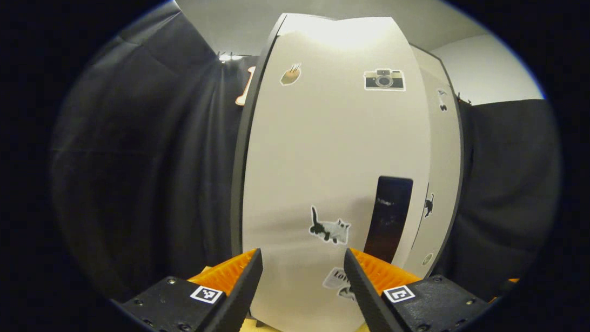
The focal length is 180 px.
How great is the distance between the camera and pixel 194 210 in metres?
0.537

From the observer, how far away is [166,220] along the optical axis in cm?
44.2

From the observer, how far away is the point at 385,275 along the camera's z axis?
0.076m

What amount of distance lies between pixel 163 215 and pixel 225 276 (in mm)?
539

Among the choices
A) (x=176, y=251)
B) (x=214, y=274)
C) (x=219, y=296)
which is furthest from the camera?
(x=176, y=251)

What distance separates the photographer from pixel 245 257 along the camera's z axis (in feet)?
0.372

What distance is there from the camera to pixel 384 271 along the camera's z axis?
0.080 meters

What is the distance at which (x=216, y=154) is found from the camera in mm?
575

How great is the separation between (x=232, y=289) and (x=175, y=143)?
0.594 meters

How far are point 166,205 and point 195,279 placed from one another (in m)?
0.541

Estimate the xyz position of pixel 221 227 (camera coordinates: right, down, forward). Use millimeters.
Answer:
(-279, 257, 571)

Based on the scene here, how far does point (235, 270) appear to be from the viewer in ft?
0.308

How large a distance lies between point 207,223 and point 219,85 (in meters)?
0.627

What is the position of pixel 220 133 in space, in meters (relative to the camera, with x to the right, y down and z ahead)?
(-0.275, -0.136, 0.584)

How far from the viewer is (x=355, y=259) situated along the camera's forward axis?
0.340 feet

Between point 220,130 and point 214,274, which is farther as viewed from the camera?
point 220,130

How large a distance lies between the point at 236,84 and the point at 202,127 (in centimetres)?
26.0

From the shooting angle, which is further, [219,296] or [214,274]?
[214,274]

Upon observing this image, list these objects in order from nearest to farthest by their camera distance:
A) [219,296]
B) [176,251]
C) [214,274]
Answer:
[219,296] → [214,274] → [176,251]

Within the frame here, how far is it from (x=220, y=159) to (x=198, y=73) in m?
0.439

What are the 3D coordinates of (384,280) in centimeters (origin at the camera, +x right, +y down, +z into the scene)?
(5.4, 7.7, 7.1)

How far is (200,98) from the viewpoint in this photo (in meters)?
0.554
